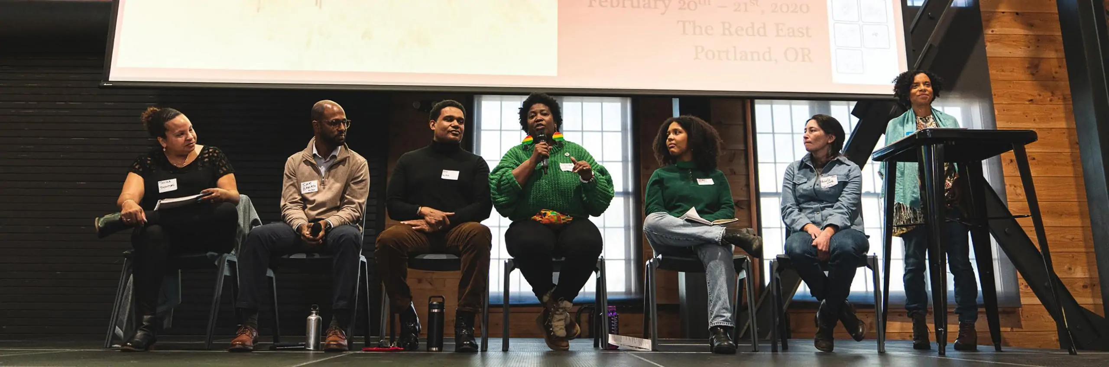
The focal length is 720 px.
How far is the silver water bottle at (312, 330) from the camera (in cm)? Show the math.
Edges: (314, 304), (312, 350)
Physical span ≈ 15.8 cm
Span in pixels = sqrt((314 - 312)^2 + (350 - 304)^2) = 46 px
Distance from the camera = focal length * physical span / span in pixels = 720 * 15.8 / 46 = 247.3 cm
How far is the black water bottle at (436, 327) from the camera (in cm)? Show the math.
Edges: (436, 295), (434, 352)
Physical span ≈ 18.8 cm
Span in pixels = sqrt((436 - 434)^2 + (352 - 295)^2) = 57 px
Distance from the camera = focal length * physical span / span in pixels = 720 * 18.8 / 57 = 237.5 cm
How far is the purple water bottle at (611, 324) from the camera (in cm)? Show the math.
Edges: (613, 305), (612, 349)
Physical span ≈ 19.4 cm
Span in pixels = sqrt((613 - 612)^2 + (349 - 305)^2) = 44 px
Distance from the camera = focal length * physical span / span in pixels = 720 * 19.4 / 44 = 317.5 cm
